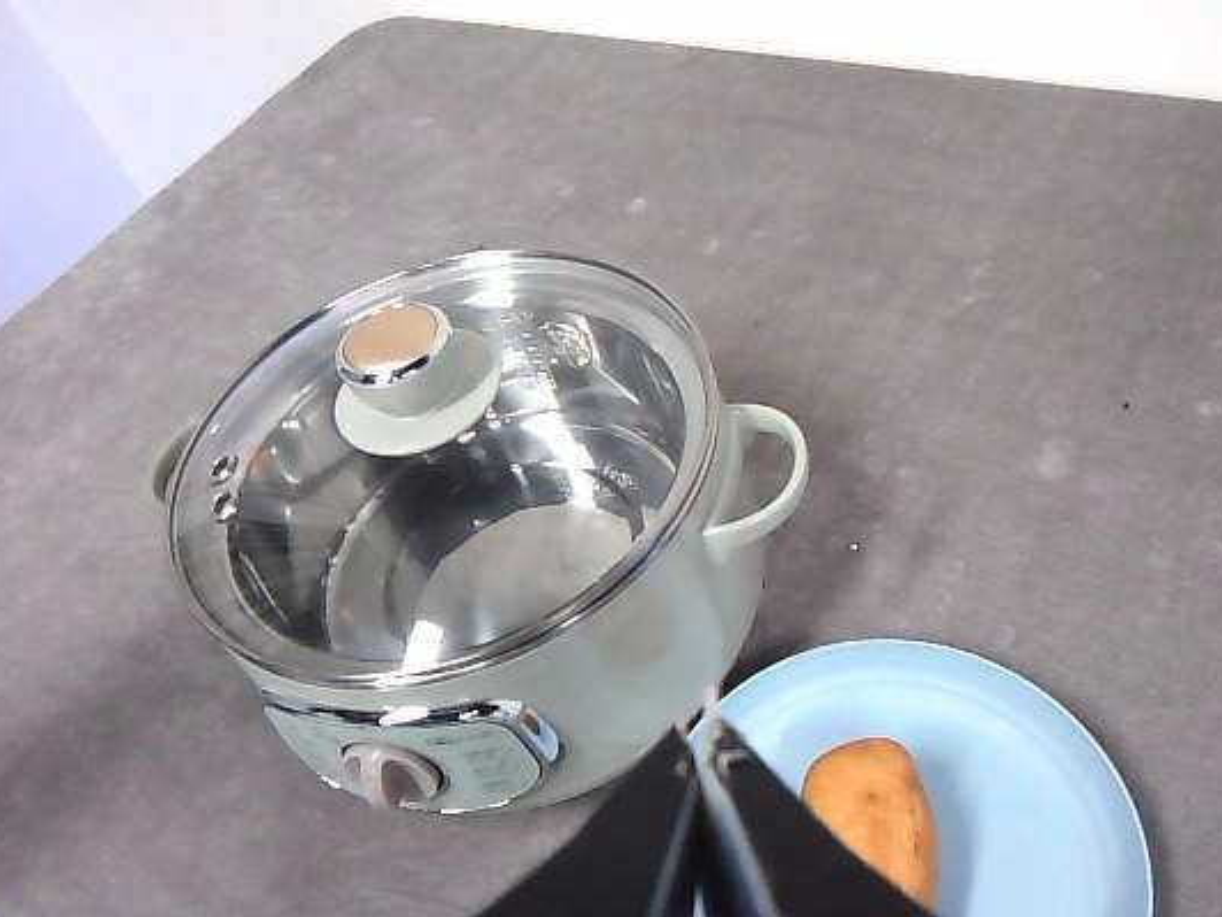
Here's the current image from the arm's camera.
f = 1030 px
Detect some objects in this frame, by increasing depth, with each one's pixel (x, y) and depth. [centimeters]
- glass pot lid: [444, 467], 53.7 cm
- electric cooking pot: [474, 532], 55.4 cm

